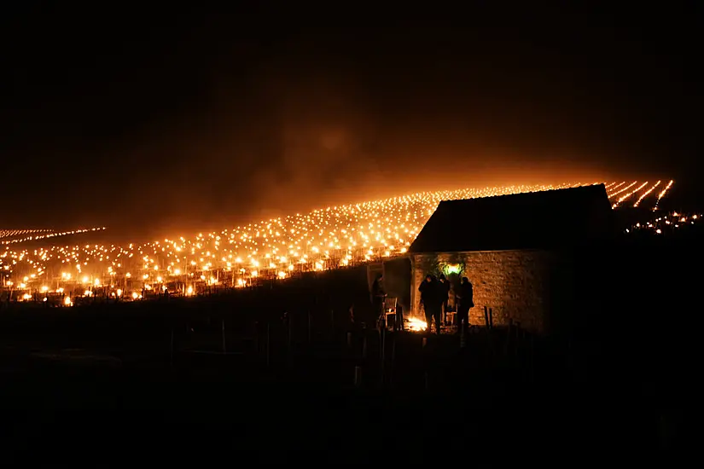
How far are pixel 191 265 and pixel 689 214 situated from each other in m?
28.1

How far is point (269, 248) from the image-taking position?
108ft

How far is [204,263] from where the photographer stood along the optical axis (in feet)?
100

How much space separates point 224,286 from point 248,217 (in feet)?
77.5

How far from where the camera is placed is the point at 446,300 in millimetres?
16938

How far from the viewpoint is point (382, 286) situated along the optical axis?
826 inches

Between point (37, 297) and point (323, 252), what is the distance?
44.3 ft

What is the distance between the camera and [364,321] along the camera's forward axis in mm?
19375

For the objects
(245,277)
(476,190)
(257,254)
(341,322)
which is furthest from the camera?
(476,190)

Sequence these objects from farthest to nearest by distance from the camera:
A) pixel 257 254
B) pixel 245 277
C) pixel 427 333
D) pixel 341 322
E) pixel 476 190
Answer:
pixel 476 190 → pixel 257 254 → pixel 245 277 → pixel 341 322 → pixel 427 333

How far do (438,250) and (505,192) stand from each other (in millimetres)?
21265

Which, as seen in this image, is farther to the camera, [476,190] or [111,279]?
[476,190]

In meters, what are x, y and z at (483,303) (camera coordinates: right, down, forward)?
(4.14, 2.19, 17.81)

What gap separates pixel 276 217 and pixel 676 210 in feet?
89.8

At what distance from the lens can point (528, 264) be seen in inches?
673

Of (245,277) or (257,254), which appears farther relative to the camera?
(257,254)

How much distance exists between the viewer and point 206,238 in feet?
115

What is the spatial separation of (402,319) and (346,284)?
7732 millimetres

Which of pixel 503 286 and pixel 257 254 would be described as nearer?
pixel 503 286

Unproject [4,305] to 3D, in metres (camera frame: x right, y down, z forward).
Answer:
(-14.13, 2.90, 22.98)

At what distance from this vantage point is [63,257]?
109 feet

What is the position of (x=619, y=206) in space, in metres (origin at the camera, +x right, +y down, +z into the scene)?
(16.49, -1.71, 34.78)

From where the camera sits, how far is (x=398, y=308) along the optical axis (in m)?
17.1
